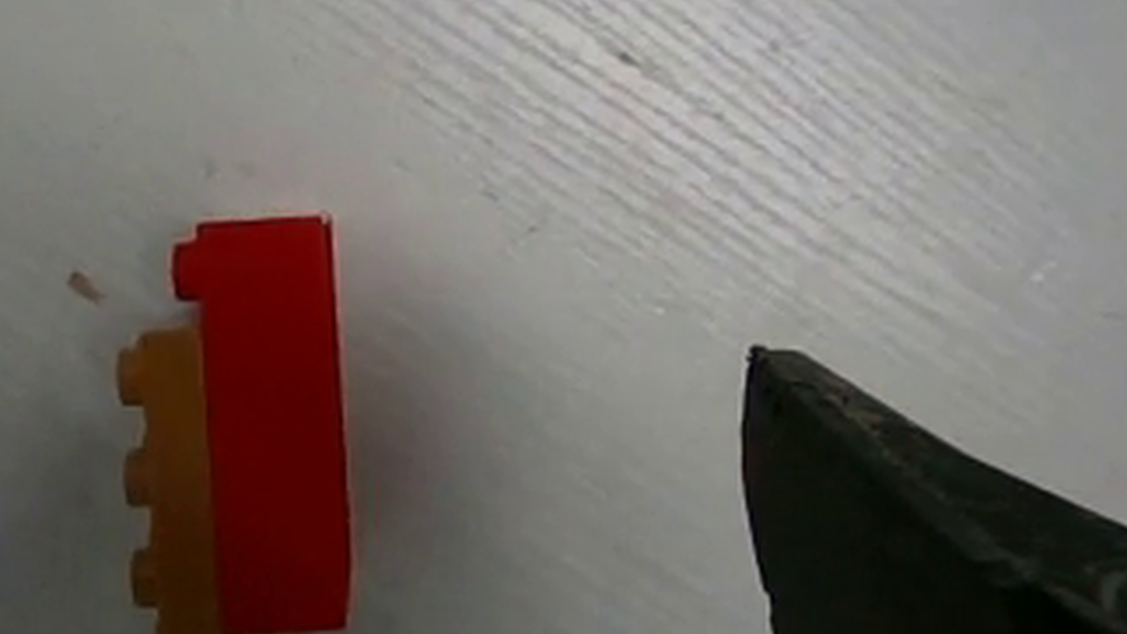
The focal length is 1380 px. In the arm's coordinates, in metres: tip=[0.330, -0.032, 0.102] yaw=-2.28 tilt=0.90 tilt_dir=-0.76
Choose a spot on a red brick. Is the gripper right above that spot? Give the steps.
Red brick: pixel (264, 422)
Spot straight below the gripper: (346, 340)
Gap right in the picture ≈ -0.013 m
Gap up in the picture ≈ -0.012 m
Picture right, in the arm's axes = (cos(yaw), sin(yaw)) = (cos(-2.28), sin(-2.28)) = (-0.651, -0.759)
Picture up, in the arm's axes = (-sin(yaw), cos(yaw)) = (0.759, -0.651)
Move = gap right * picture right + gap up * picture up = -0.013 * (-0.651, -0.759) + (-0.012) * (0.759, -0.651) = (-0.001, 0.018) m
New position = tip + move = (0.330, -0.032) + (-0.001, 0.018) = (0.329, -0.014) m
Length of the move = sqrt((-0.001)^2 + 0.018^2) = 0.018 m
Lined up (within 0.02 m)? 0.018 < 0.02, so yes
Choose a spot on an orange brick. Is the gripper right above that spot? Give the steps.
Orange brick: pixel (173, 579)
Spot straight below the gripper: (346, 340)
Gap right in the picture ≈ -0.027 m
Gap up in the picture ≈ -0.036 m
Picture right, in the arm's axes = (cos(yaw), sin(yaw)) = (cos(-2.28), sin(-2.28)) = (-0.651, -0.759)
Picture up, in the arm's axes = (-sin(yaw), cos(yaw)) = (0.759, -0.651)
Move = gap right * picture right + gap up * picture up = -0.027 * (-0.651, -0.759) + (-0.036) * (0.759, -0.651) = (-0.010, 0.044) m
New position = tip + move = (0.330, -0.032) + (-0.010, 0.044) = (0.320, 0.012) m
Length of the move = sqrt((-0.010)^2 + 0.044^2) = 0.045 m
Lined up (within 0.02 m)? 0.045 >= 0.02, so no
